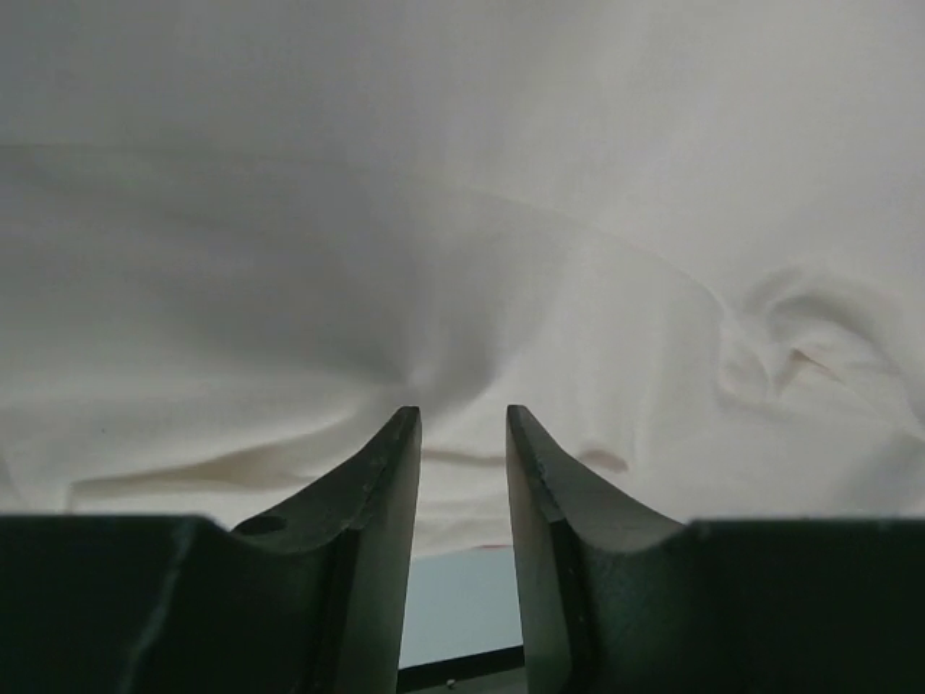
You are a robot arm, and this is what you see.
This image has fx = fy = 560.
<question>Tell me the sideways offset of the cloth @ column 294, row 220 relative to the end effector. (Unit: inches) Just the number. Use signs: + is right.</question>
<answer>-1.3</answer>
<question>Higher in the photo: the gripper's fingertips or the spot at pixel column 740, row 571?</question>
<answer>the gripper's fingertips</answer>
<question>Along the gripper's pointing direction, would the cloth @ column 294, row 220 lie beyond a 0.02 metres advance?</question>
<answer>no</answer>
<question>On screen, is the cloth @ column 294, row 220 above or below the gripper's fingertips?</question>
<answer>above</answer>
